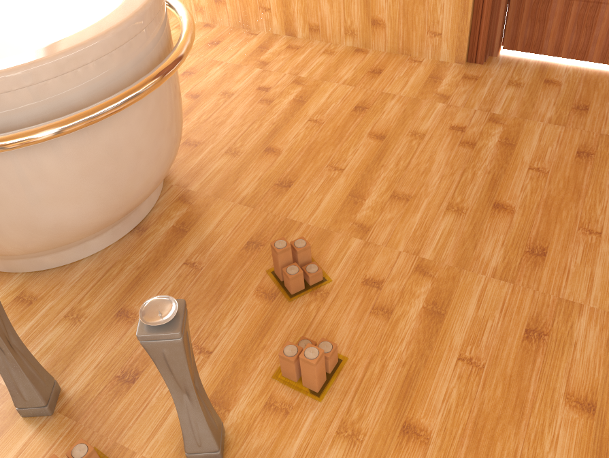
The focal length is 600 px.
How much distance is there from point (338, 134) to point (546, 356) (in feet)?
3.67

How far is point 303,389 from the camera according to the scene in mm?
1464

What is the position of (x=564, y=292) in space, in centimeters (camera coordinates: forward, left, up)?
(163, -70, -17)

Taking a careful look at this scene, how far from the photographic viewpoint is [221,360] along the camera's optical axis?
5.07ft

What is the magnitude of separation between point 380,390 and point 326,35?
6.11 ft

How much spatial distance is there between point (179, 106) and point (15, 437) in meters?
0.99

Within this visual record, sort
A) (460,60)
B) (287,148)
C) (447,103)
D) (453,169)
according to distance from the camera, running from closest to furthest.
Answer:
(453,169)
(287,148)
(447,103)
(460,60)

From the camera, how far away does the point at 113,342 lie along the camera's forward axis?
161 centimetres

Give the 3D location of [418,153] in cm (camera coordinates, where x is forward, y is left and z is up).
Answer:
(213, -40, 27)

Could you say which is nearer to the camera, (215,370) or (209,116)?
(215,370)

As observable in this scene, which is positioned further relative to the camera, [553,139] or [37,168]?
[553,139]

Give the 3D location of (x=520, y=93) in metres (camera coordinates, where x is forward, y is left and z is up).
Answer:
(2.37, -0.86, 0.54)

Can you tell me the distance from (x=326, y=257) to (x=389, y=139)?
0.64m

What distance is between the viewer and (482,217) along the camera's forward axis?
6.12ft

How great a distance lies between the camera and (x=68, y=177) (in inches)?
60.0

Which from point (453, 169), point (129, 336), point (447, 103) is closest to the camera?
point (129, 336)

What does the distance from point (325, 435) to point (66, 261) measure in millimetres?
966

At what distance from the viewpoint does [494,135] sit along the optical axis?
2.18 m

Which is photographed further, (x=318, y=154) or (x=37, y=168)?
(x=318, y=154)

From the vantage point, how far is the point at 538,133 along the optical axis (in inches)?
85.4

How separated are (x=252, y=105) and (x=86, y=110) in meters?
1.13

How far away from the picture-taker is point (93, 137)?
150 cm

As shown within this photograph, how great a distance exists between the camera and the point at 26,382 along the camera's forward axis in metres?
1.38
